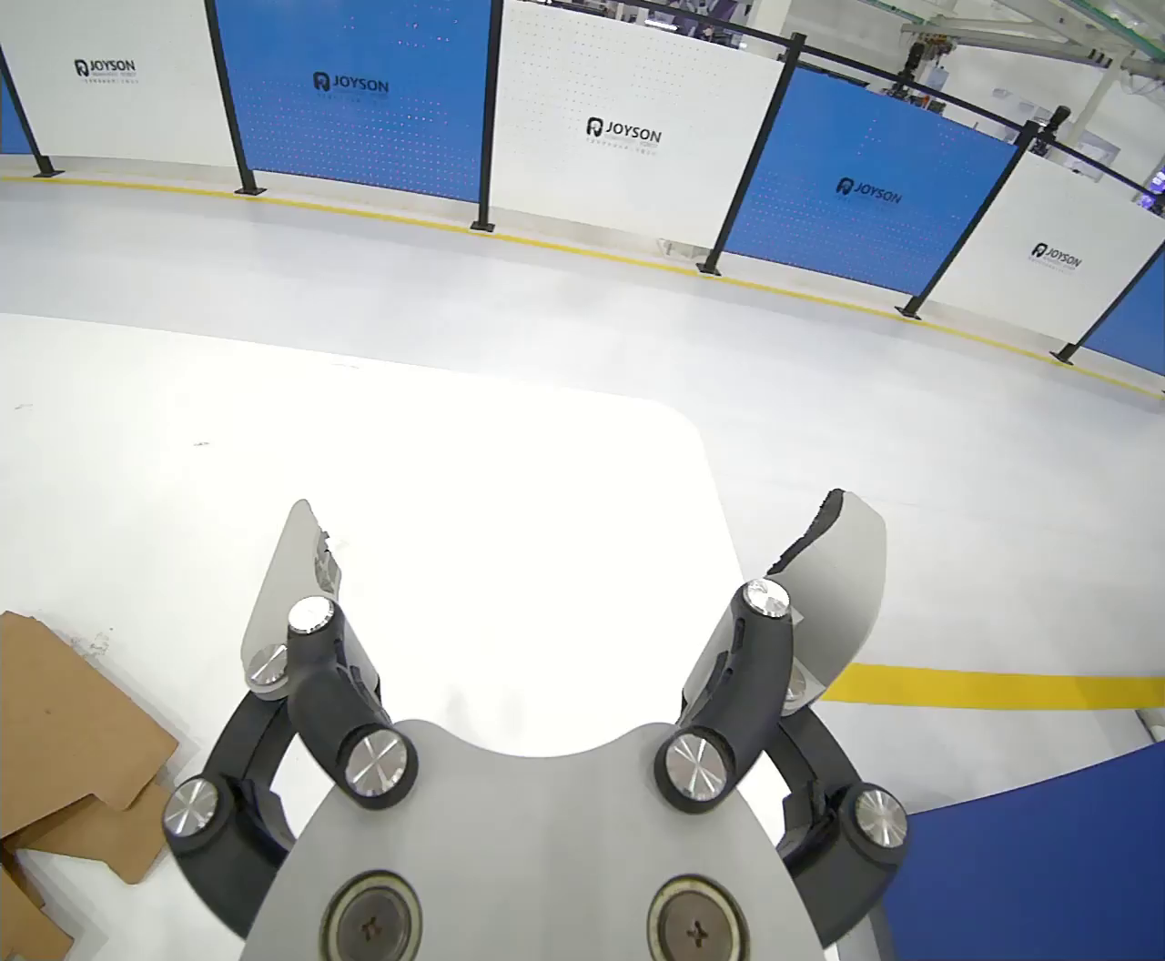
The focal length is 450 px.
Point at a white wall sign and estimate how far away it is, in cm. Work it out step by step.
Position in the image: (633, 128)
Opposite edges: (498, 100), (748, 153)
Size in the image = √((748 - 498)² + (153 - 100)²) = 256 px
Real size ≈ 129.2 cm
Depth = focal length × real size / size in the image = 450 × 129.2 / 256 = 227.1 cm
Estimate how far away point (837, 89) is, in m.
1.95
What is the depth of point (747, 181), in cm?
227.0
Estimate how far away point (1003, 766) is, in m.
0.91
